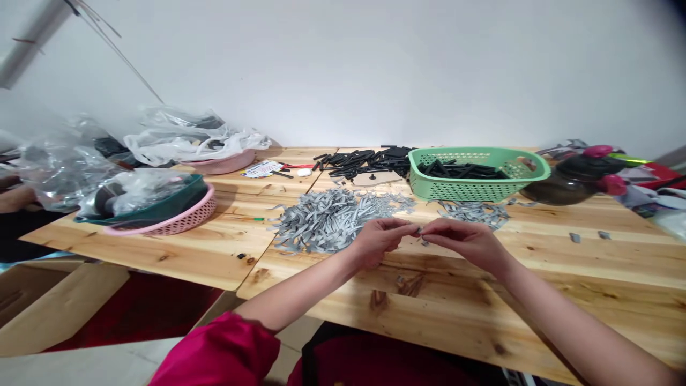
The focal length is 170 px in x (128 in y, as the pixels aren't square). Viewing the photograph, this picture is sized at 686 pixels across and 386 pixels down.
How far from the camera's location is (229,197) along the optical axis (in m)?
0.565

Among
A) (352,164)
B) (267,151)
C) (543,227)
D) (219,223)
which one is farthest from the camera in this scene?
(267,151)

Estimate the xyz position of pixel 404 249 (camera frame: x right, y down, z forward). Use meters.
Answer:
(0.125, 0.161, 0.351)

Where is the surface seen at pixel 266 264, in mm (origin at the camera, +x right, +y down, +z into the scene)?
(-167, 206, 355)

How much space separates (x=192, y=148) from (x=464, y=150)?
2.971 ft

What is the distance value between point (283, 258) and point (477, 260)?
34.9 cm

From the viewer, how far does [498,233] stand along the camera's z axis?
0.366 metres

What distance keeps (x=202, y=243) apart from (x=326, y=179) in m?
0.408

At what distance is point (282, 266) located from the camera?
0.348m

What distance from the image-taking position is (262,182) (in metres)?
0.618

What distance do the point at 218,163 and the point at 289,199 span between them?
377mm

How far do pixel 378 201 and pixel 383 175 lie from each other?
0.480ft

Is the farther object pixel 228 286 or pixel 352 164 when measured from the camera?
pixel 352 164

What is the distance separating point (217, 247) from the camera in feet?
1.312

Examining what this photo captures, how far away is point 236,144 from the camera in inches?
23.66

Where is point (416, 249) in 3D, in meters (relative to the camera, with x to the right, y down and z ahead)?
(0.149, 0.159, 0.346)

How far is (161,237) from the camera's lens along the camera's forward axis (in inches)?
17.89

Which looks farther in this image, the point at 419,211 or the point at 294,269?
the point at 419,211

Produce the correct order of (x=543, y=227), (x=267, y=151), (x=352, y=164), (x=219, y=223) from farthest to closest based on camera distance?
(x=267, y=151) → (x=352, y=164) → (x=219, y=223) → (x=543, y=227)

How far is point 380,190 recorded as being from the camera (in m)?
0.519

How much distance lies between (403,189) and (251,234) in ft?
1.481

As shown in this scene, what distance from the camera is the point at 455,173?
470 millimetres

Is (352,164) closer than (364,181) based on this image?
No
